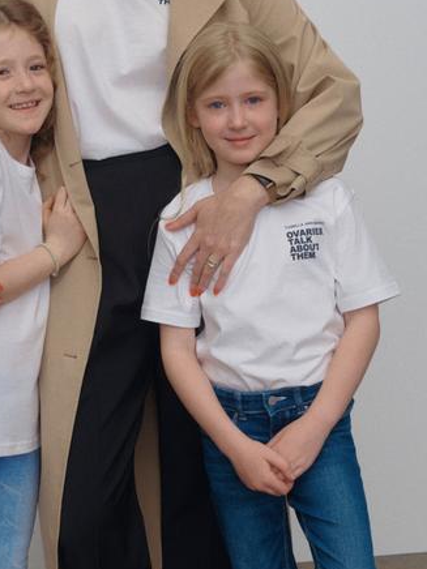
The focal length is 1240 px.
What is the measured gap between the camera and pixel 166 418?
219cm

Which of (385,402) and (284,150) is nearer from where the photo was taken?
(284,150)

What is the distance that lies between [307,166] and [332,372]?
13.3 inches

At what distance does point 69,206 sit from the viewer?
2.13 m

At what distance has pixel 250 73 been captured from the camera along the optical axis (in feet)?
6.73

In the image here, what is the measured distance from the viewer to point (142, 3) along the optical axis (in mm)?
2148

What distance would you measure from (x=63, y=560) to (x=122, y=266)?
20.5 inches

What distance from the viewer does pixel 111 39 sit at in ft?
7.01

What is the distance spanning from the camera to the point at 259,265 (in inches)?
78.7

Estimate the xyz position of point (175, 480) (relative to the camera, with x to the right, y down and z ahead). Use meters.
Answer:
(-0.07, 0.35, 2.21)

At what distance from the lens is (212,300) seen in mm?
2005

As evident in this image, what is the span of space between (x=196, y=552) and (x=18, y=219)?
0.68 meters

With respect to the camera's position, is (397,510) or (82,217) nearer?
(82,217)

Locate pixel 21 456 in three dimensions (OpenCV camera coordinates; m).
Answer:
(-0.33, 0.30, 2.13)

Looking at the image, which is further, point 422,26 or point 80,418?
point 422,26

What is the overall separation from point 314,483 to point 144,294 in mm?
438

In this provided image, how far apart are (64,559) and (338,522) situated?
19.4 inches

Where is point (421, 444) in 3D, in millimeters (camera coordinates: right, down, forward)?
(585, 452, 3537)

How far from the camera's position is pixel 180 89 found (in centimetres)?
207

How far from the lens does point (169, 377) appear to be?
6.73 ft

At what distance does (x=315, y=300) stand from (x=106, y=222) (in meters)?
0.40
